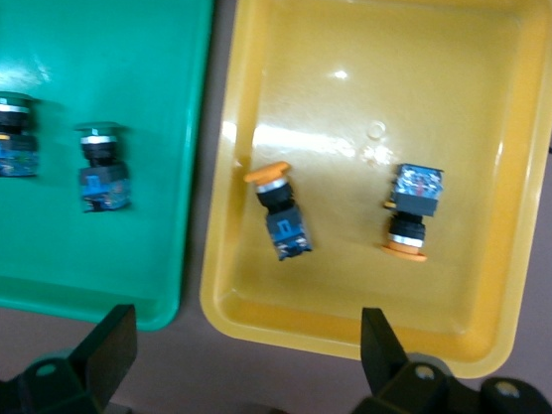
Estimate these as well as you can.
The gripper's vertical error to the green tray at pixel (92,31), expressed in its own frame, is 174 millimeters up.
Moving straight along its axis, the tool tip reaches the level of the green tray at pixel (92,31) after 221 millimeters.
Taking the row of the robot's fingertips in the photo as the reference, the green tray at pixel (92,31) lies above it.
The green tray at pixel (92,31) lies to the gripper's left.
